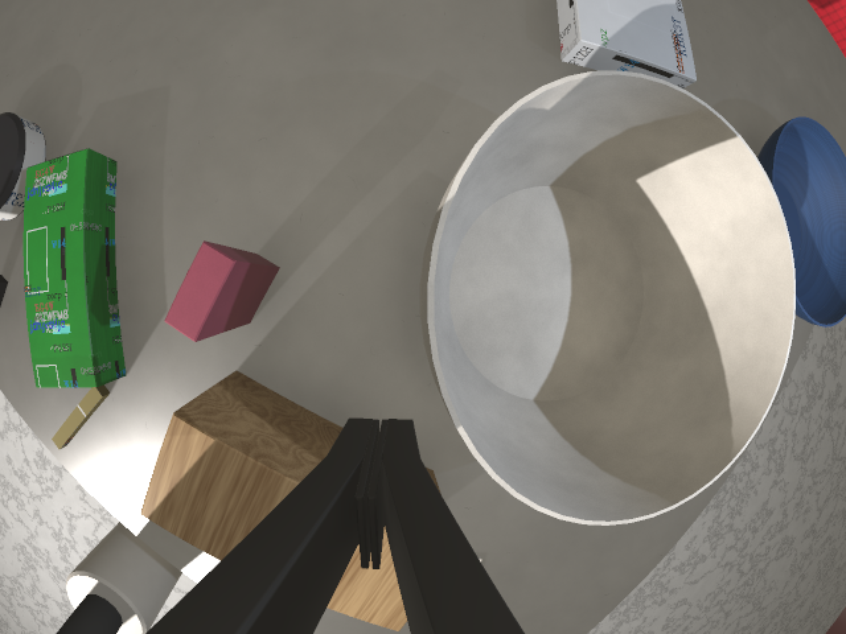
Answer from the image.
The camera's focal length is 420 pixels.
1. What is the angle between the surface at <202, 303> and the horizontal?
1 degree
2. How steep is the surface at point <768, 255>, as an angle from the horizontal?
88 degrees
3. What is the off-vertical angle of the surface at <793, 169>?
47 degrees
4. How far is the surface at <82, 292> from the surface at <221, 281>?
13.1 cm
